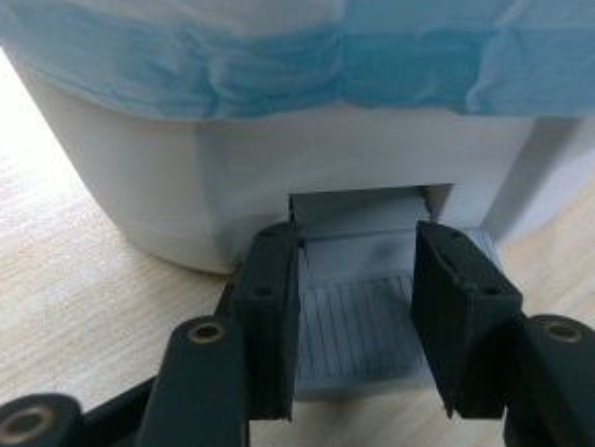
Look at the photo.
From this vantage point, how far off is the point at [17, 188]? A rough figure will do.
~15 cm
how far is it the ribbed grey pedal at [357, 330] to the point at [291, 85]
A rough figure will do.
~6 cm
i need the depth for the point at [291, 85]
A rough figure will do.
~6 cm
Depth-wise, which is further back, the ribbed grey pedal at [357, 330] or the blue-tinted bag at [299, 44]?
the ribbed grey pedal
